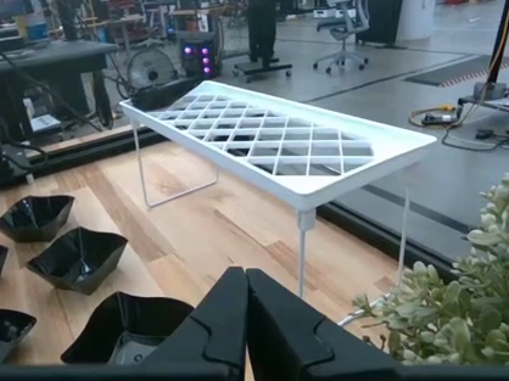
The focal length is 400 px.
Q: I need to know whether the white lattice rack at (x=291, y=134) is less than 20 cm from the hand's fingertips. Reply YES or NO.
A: NO
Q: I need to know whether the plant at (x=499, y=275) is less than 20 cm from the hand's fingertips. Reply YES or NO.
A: YES
